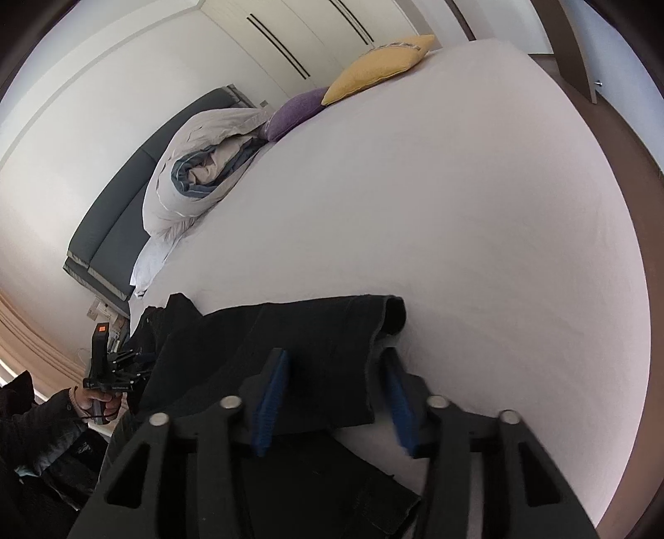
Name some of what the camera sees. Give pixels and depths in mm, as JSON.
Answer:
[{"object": "bed", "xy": [477, 207], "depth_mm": 169}]

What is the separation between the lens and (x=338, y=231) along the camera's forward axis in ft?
0.85

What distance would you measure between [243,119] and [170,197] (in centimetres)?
57.8

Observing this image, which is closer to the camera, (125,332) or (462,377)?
(462,377)

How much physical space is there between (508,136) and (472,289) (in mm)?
201

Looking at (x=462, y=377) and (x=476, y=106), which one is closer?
(x=462, y=377)

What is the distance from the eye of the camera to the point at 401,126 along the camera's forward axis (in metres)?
0.34

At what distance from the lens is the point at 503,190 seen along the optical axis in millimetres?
161

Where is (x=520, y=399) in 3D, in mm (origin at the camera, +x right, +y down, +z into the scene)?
(94, 56, 89)

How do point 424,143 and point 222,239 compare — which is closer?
point 424,143

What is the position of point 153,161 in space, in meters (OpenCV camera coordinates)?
(-1.214, -0.864, 1.285)

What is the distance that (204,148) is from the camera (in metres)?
0.85

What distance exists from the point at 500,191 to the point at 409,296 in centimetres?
12.0

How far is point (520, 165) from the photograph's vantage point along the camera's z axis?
16.1 centimetres

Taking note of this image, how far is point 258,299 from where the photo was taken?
277 millimetres

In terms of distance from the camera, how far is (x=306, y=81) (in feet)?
5.90

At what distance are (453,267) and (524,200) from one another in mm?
85

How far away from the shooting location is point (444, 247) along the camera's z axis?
0.17 m
